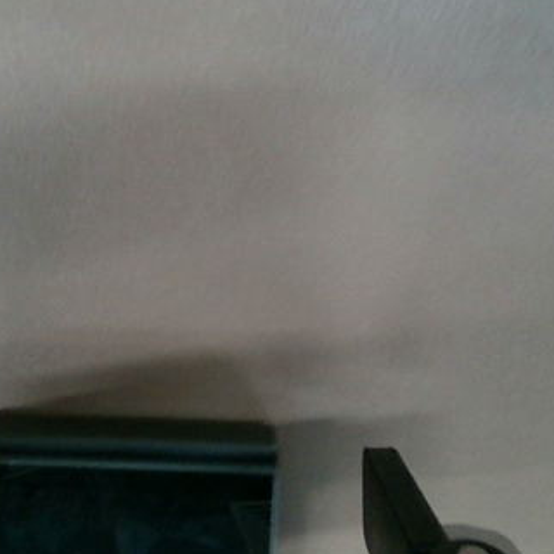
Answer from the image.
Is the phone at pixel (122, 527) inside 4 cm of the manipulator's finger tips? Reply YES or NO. YES
